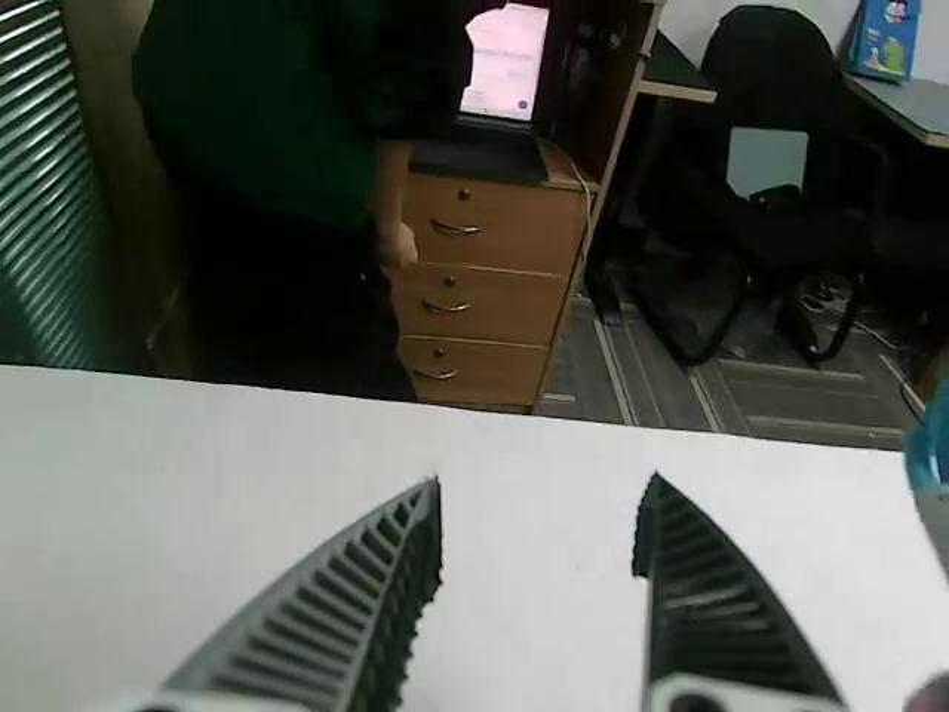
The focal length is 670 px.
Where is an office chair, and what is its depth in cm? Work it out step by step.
Pixel: (771, 178)
Edges: (651, 169), (875, 218)
Size in the image = √((875 - 651)² + (218 - 169)²) = 229 px
True size ≈ 53.5 cm
Distance from the camera = focal length × true size / size in the image = 670 × 53.5 / 229 = 156.5 cm
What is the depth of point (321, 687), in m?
0.086
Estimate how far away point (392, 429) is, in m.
0.529
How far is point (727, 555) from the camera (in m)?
0.104
